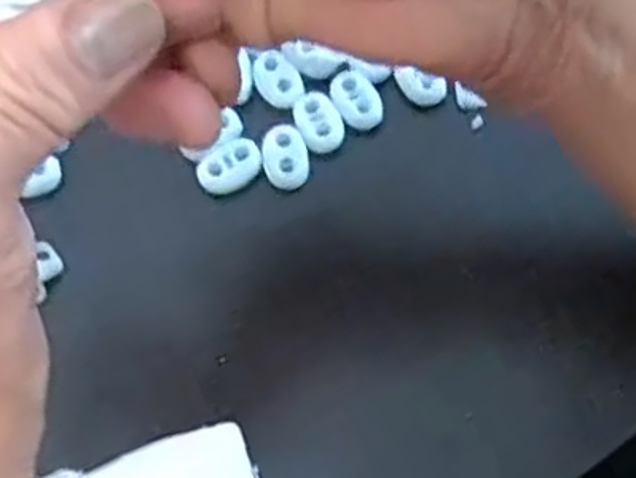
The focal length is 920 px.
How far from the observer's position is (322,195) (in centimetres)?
31.4

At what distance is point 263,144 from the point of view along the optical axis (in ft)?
1.040

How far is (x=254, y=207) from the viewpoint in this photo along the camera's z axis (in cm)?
31.5

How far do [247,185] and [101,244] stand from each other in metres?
0.052

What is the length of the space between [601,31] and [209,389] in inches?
6.50

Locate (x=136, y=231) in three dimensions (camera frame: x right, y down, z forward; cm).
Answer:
(-6.0, -0.2, 31.3)

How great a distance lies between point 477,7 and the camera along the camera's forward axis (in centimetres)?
20.1

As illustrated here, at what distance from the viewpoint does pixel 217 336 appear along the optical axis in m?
0.303

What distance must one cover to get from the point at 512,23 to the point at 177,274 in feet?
0.492

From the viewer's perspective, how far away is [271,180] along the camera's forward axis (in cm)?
31.4

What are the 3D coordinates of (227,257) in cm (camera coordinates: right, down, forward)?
(-3.0, 0.6, 31.1)

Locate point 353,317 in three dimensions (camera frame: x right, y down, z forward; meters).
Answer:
(0.012, 0.026, 0.302)

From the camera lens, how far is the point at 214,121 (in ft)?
0.695

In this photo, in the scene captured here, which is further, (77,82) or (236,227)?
(236,227)

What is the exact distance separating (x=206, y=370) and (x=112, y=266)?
46mm

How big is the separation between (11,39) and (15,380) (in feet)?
0.209

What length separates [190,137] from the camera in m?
0.209

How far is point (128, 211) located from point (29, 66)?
0.144m

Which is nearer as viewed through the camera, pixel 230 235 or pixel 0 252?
pixel 0 252

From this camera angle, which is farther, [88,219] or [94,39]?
[88,219]

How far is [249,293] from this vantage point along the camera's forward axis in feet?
1.008
